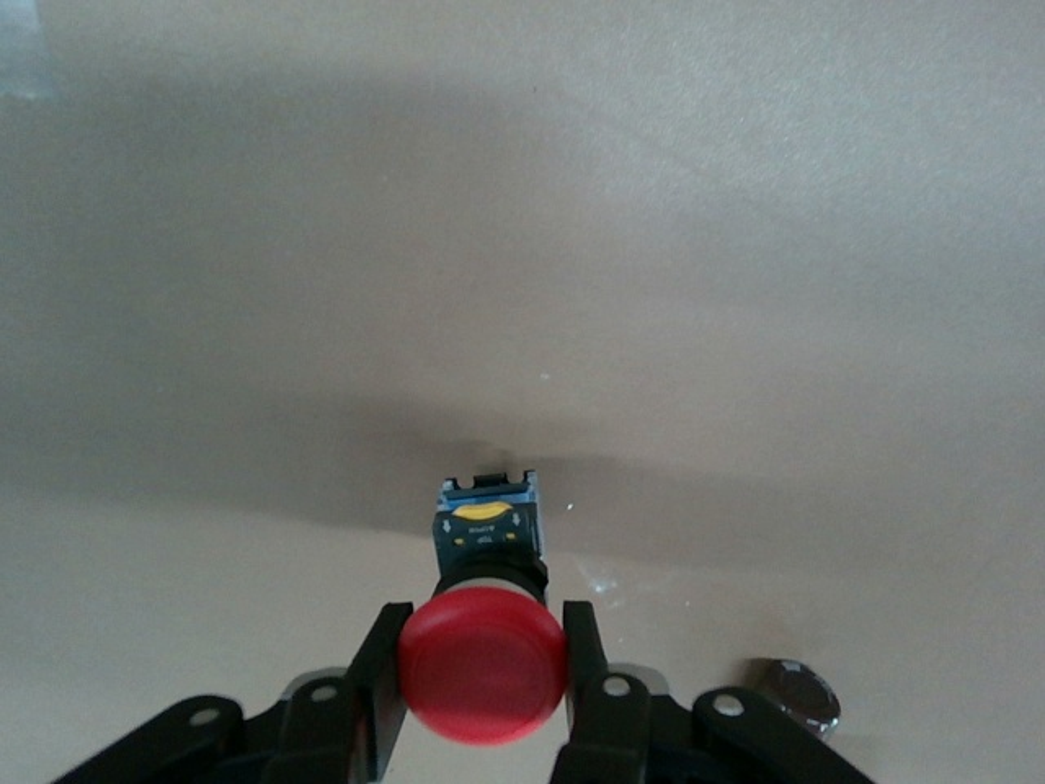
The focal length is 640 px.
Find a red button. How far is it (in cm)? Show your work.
Pixel: (480, 652)
Opposite edges: (482, 587), (482, 743)
Span in pixels = 743 - 587 = 156 px
Physical span: about 3.6 cm
Distance from the camera = focal length * physical span / span in pixels = 640 * 3.6 / 156 = 14.8 cm
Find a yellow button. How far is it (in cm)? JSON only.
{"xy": [477, 513], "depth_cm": 16.8}
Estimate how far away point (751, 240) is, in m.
0.19
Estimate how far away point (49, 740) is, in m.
0.26
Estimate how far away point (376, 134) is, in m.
0.17
